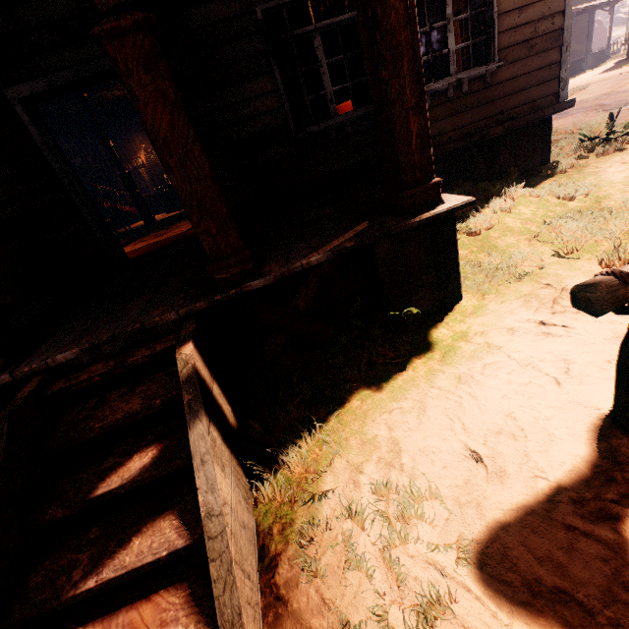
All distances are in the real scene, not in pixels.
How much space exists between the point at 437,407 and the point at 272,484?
46.7 inches

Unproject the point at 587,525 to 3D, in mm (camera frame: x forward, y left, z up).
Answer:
(1355, -1175, -909)

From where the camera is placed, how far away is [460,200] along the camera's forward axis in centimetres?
258

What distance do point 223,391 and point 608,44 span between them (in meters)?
37.5

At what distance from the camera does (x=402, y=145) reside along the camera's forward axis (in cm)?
241

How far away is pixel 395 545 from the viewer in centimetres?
152

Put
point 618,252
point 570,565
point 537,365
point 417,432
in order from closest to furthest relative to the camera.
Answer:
point 570,565, point 417,432, point 537,365, point 618,252

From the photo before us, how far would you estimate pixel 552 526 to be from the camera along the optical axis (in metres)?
1.40

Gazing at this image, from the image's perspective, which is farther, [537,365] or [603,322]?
[603,322]

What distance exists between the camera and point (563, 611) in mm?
1163

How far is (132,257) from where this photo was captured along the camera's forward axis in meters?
5.35

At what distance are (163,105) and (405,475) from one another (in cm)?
268

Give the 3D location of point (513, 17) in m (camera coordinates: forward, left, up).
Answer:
(4.72, -2.99, 4.46)

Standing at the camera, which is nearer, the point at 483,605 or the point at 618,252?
the point at 483,605

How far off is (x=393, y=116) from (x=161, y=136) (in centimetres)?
163

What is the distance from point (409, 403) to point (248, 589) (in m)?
1.40

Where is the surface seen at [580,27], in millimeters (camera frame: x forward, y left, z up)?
(24125, -20393, 22052)

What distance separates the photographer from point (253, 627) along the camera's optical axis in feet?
4.40

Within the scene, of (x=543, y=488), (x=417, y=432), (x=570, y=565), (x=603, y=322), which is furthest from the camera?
(x=603, y=322)

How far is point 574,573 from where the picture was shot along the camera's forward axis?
4.12ft

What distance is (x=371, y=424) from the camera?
217 cm

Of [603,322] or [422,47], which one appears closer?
[603,322]

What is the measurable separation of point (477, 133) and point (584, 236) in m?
2.91
